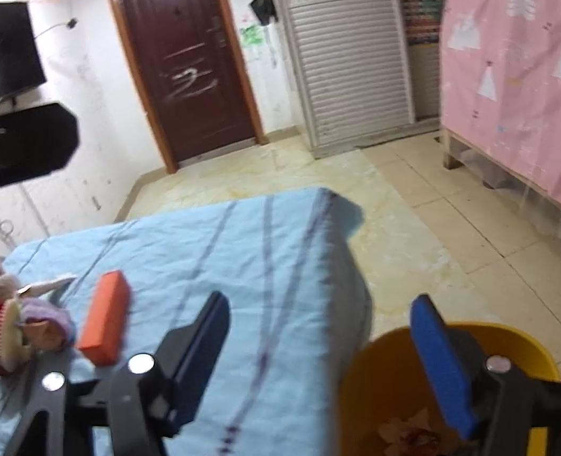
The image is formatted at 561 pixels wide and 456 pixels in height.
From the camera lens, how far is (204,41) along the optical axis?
7.228 feet

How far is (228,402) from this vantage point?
0.171 m

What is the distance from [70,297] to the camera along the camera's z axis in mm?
298

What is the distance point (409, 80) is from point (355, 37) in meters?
0.469

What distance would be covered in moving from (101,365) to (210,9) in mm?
2596

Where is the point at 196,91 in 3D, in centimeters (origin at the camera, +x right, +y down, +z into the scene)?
(-69.6, -108.0, 240.7)

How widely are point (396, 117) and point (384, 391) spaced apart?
2059 mm

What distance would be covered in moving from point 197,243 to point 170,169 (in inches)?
100.74

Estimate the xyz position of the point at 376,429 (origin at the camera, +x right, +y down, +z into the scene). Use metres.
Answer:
(0.124, 0.279, 0.373)

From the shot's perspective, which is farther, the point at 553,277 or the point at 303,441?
the point at 553,277

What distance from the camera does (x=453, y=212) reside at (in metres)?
1.352

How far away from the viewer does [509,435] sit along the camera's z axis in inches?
1.76

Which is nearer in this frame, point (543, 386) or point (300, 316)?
point (543, 386)

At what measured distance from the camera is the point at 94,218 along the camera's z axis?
1845mm

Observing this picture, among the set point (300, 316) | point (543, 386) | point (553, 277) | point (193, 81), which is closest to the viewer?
point (543, 386)

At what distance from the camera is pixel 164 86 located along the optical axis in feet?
7.695

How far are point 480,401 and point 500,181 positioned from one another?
5.223 feet

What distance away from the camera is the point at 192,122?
2539mm

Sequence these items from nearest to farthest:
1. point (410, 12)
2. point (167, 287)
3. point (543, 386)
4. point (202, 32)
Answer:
point (543, 386)
point (167, 287)
point (410, 12)
point (202, 32)

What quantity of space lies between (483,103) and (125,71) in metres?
2.470

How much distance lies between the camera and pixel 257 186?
2063mm

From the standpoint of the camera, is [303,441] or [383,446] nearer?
[303,441]

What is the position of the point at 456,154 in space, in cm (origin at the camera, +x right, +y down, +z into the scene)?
(96.0, -40.4, 157.4)
